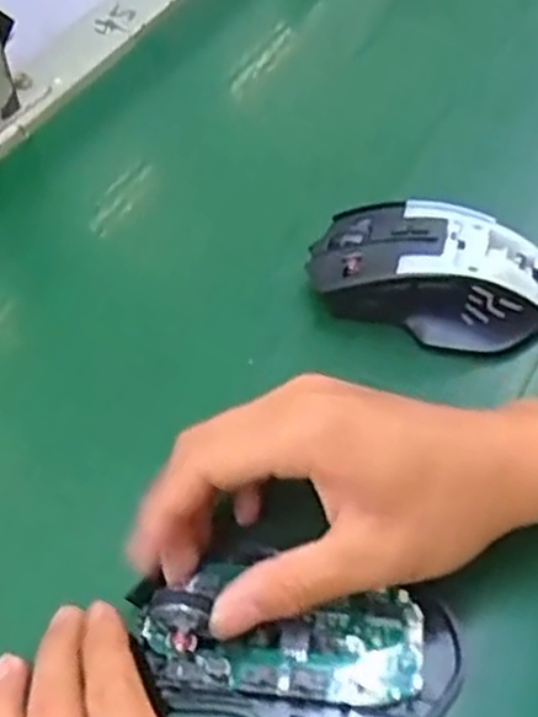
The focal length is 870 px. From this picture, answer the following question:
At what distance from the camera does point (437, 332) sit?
0.401 m

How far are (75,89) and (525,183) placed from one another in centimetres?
124.6

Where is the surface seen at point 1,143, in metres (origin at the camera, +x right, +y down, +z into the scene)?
(-0.165, -0.133, 0.522)

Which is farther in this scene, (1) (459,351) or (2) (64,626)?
(1) (459,351)

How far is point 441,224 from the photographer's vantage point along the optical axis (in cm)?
40.5

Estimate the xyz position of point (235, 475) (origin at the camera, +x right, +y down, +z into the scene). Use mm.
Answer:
(-11, 40, 295)

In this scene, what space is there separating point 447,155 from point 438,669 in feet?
4.312

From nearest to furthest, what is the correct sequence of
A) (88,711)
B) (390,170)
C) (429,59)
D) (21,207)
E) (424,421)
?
(88,711)
(424,421)
(21,207)
(429,59)
(390,170)

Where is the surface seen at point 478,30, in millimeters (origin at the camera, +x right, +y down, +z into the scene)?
(323, -508, 1338)

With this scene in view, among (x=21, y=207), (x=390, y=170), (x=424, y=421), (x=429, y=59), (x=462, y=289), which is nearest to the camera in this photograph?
(x=424, y=421)

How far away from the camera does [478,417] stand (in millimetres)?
315

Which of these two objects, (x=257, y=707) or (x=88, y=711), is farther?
(x=257, y=707)

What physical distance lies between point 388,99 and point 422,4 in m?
0.183

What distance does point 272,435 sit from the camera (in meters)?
0.293

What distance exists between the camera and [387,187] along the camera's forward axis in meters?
1.521

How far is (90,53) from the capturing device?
22.84 inches

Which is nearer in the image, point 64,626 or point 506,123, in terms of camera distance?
point 64,626

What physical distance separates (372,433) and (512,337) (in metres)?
0.136

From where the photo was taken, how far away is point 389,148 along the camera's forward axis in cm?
147.6

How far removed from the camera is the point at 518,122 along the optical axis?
5.049ft

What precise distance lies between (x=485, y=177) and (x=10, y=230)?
47.01 inches

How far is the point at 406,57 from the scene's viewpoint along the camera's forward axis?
132.9 cm
